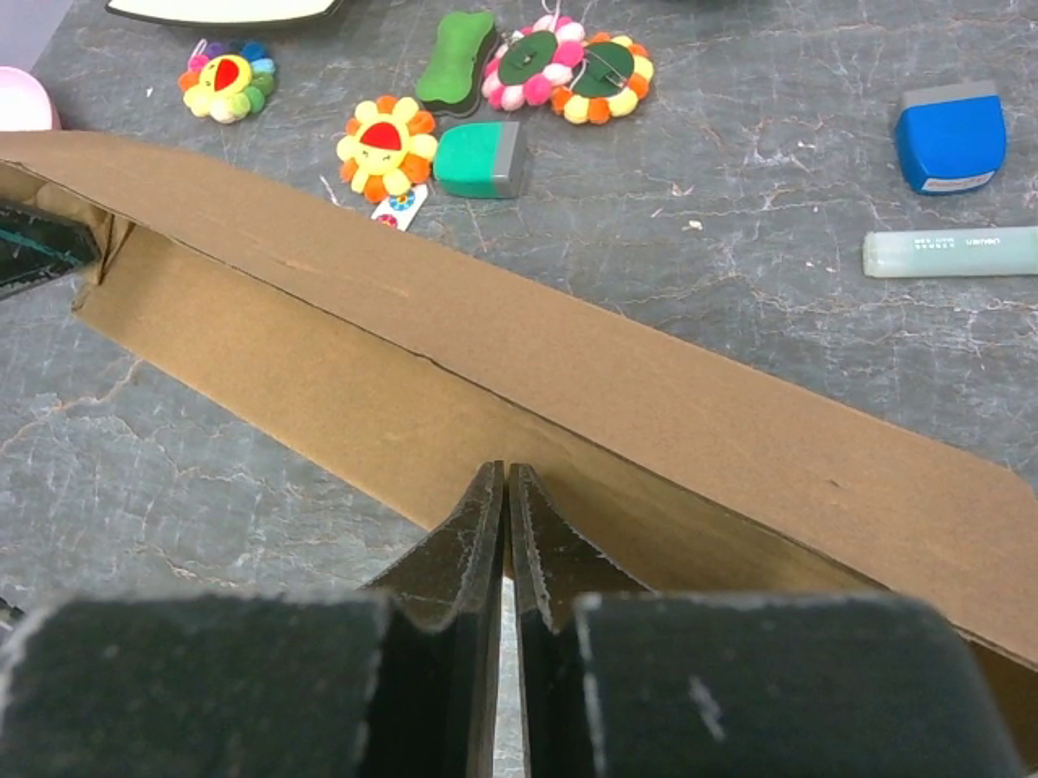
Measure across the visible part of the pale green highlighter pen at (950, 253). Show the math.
Real size ≈ 2.2 cm
Edge pixels: (949, 230), (951, 276)
Size in the image = √((951 − 949)² + (276 − 230)²) = 46 px
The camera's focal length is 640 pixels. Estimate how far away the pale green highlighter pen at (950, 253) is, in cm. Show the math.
Depth = focal length × real size ÷ size in the image = 640 × 2.2 ÷ 46 = 30.6 cm
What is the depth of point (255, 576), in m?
0.357
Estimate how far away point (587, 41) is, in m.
0.411
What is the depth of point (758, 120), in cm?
36.4
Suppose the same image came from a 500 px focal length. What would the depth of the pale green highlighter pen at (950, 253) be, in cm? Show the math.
Depth = focal length × real size ÷ size in the image = 500 × 2.2 ÷ 46 = 23.9 cm
